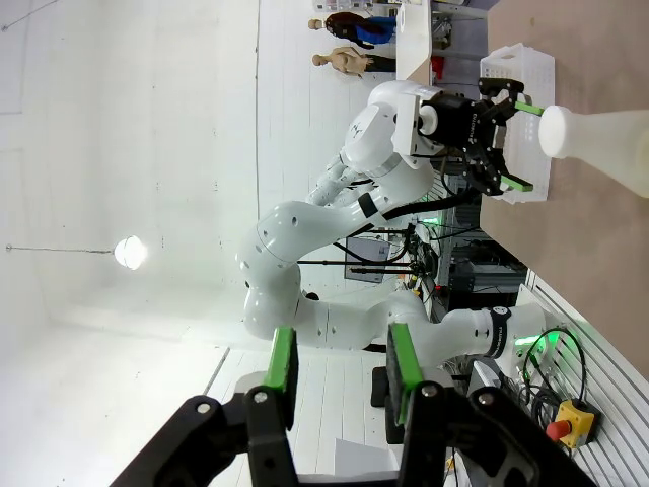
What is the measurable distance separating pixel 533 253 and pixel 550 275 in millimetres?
77

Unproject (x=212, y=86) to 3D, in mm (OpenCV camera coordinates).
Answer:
(-1354, -1908, 3893)

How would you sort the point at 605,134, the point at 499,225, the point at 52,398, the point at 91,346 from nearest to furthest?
the point at 605,134, the point at 499,225, the point at 52,398, the point at 91,346

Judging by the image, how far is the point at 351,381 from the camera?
10.431 feet

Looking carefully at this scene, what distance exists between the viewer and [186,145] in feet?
13.50

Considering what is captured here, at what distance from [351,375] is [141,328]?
89.24 inches

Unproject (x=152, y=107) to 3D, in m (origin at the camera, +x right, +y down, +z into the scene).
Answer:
(-2.125, -1.724, 3.887)

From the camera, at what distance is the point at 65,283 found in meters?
3.70

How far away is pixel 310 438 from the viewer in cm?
252.1

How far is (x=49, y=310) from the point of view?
343.9cm

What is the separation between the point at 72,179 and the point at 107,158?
578mm

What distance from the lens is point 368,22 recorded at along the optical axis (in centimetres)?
340.5

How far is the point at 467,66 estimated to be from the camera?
10.138 ft

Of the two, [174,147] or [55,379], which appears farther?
[174,147]

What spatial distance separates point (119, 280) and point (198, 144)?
6.976ft

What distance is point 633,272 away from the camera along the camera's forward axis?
34.9 centimetres

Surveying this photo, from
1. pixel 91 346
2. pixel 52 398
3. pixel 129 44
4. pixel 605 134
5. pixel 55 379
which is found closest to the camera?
pixel 605 134

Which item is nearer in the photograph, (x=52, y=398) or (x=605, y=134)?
(x=605, y=134)

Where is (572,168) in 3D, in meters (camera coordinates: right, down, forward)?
(0.396, -0.130, 0.493)

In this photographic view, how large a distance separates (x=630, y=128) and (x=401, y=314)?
2.088 ft

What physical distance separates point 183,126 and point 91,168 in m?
1.32

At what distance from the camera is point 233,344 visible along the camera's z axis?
3.58m
